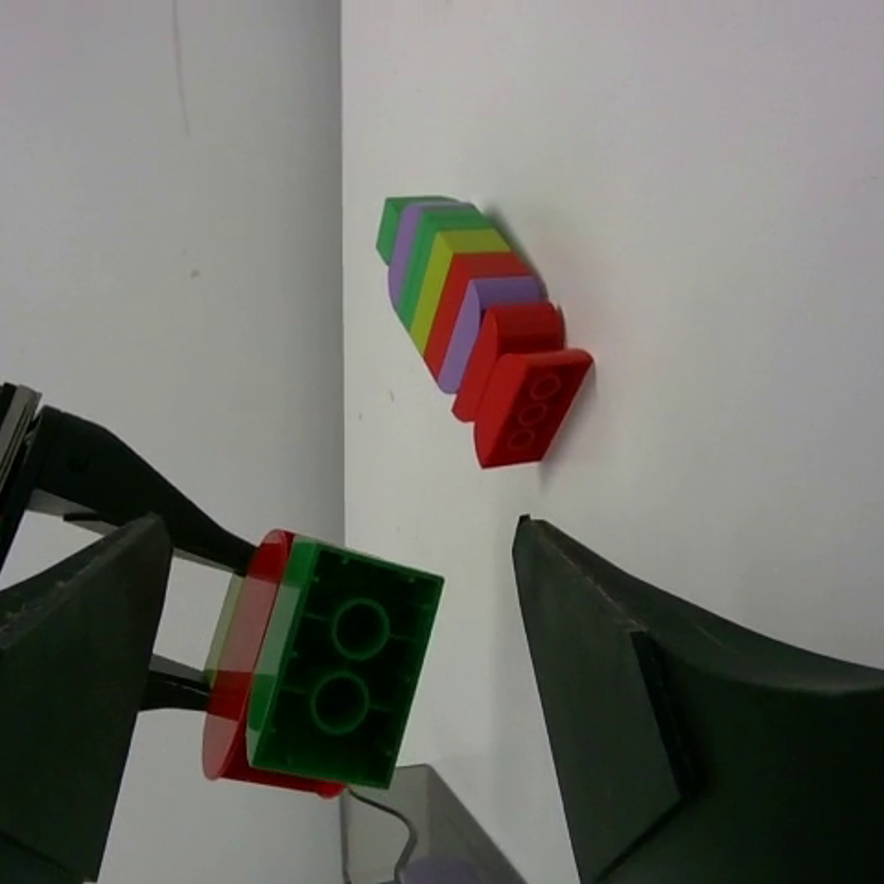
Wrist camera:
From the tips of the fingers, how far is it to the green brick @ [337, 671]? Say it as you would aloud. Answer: Three centimetres
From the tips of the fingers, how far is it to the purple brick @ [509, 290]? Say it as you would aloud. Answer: Twenty centimetres
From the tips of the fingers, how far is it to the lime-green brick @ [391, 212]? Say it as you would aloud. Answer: Twenty-seven centimetres
